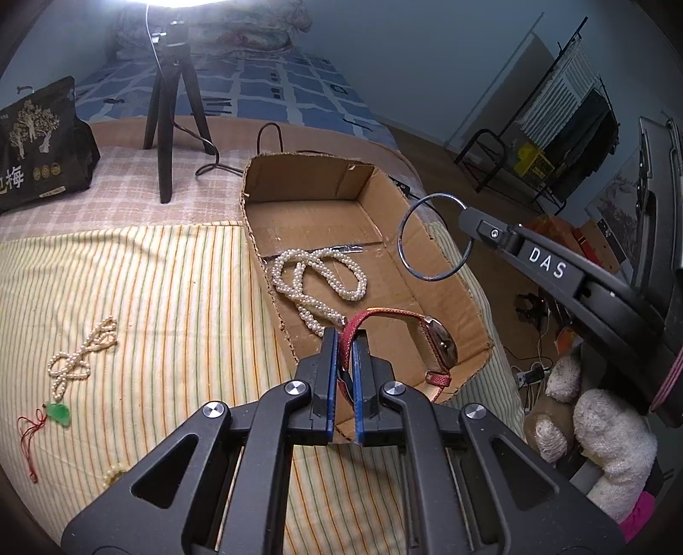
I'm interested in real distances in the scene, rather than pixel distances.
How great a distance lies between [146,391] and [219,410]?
14.2 centimetres

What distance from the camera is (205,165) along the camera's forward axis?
0.940 ft

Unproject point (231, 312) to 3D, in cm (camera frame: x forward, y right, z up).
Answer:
(20.5, -9.3, -3.5)

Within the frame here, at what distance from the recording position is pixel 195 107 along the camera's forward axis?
0.240 m

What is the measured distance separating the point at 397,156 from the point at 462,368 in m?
0.460

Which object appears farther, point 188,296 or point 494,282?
point 494,282

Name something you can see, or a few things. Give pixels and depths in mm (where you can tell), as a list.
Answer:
- pearls (322, 269): 251 mm
- bangle (433, 236)
- box (427, 299): 275 mm
- watch (440, 346)

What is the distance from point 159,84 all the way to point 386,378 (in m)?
0.358

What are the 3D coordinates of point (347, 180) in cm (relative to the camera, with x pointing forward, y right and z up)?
(31.5, 0.6, 11.2)

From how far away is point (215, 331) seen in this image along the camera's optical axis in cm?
19.1

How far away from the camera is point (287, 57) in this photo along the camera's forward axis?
85.4 centimetres

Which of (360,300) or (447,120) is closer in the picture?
(360,300)

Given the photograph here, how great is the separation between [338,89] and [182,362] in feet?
3.030

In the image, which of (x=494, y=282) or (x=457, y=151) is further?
(x=457, y=151)

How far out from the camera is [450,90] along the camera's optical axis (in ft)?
4.655

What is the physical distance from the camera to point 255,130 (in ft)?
1.233

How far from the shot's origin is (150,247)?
19.7cm

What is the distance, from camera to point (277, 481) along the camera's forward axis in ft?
0.135
